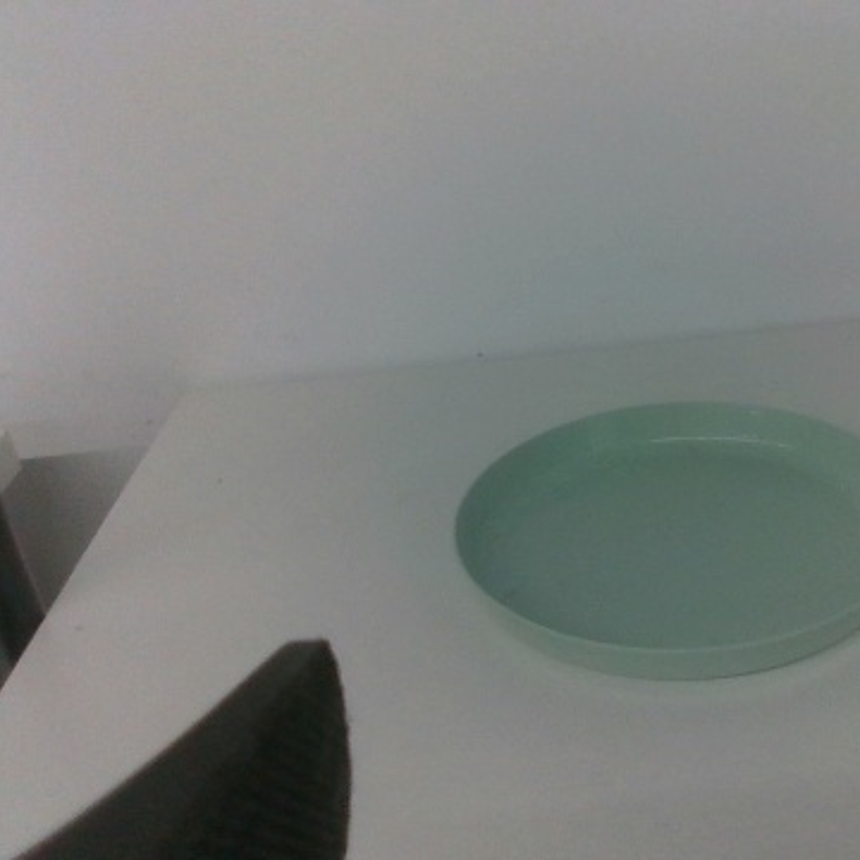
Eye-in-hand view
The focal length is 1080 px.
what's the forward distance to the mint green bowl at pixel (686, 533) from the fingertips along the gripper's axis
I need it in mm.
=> 317 millimetres.
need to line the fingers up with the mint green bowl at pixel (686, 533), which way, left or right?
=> Right.
